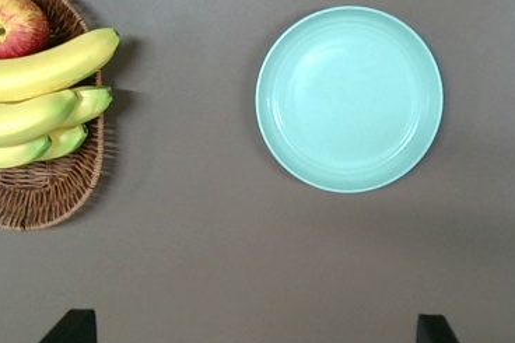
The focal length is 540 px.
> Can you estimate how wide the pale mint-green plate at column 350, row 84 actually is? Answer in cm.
About 19.9 centimeters
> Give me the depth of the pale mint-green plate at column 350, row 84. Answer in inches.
About 23.4 inches
